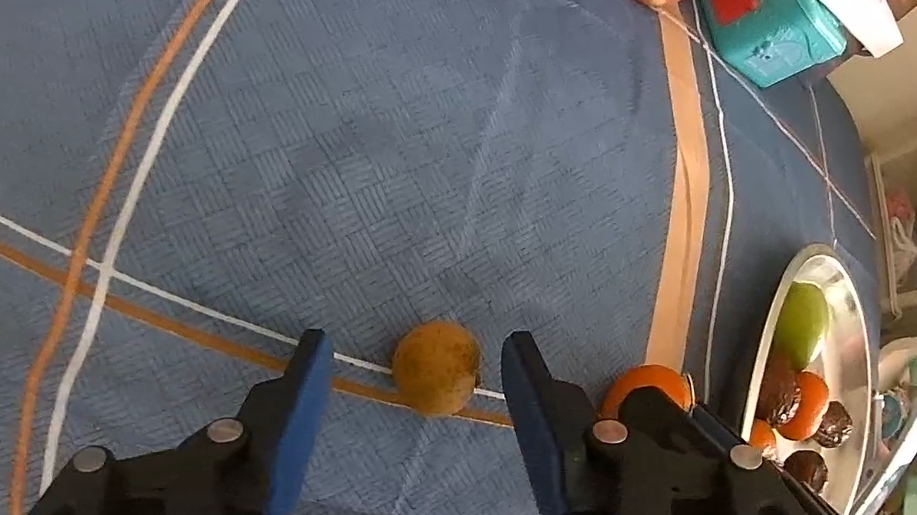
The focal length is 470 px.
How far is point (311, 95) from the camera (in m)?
0.138
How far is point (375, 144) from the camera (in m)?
0.142
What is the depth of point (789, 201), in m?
0.232
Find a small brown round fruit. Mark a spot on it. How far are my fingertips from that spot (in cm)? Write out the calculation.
Where the fingertips would meet: pixel (412, 338), depth ~ 13.1 cm
Small brown round fruit: pixel (435, 365), depth ~ 11.3 cm
Ahead = object depth - fingertip depth = 11.3 - 13.1 = -1.8 cm
Right of the fingertips ~ 0.6 cm
Down from the fingertips ~ 0.3 cm
Total distance = sqrt(ahead**2 + right**2 + down**2) = sqrt((-1.8)**2 + 0.6**2 + 0.3**2) = 1.9 cm
